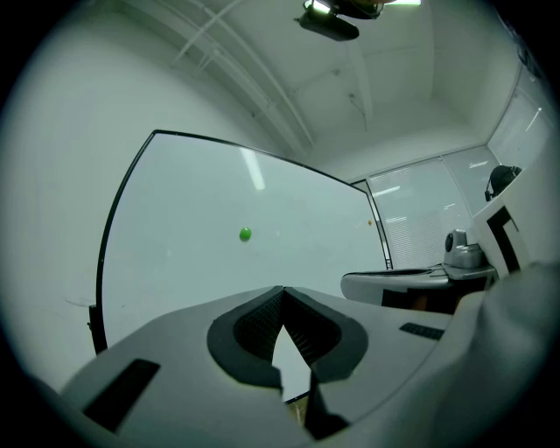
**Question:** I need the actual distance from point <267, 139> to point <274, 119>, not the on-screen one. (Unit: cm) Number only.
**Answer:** 45.8

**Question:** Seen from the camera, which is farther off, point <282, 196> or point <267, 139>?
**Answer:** point <267, 139>

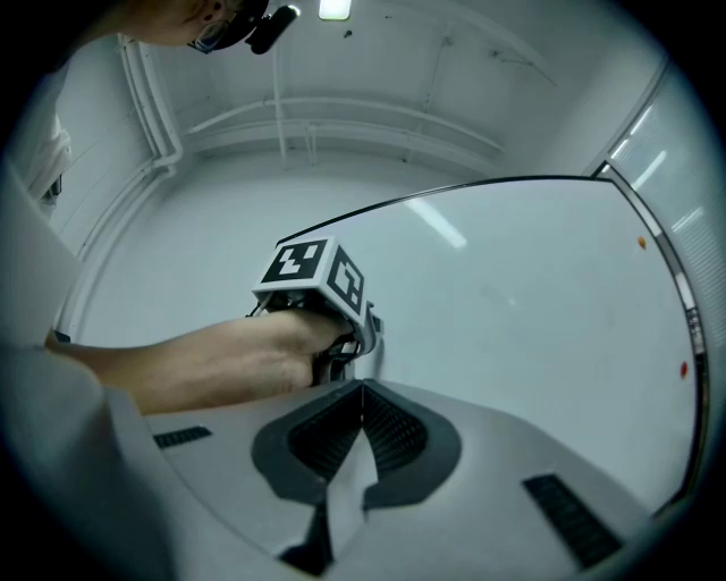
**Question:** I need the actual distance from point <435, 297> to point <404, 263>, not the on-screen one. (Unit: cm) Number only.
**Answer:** 9.8

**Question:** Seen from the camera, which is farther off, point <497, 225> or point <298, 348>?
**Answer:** point <497, 225>

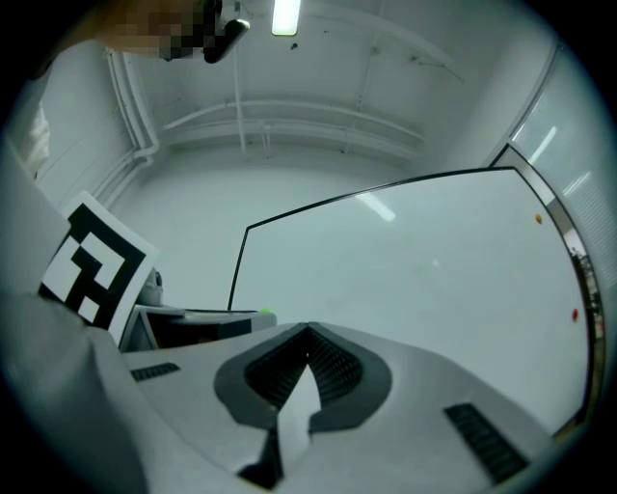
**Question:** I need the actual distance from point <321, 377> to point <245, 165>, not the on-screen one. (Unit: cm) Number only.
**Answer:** 181.2

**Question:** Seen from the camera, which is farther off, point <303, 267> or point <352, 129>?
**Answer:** point <352, 129>

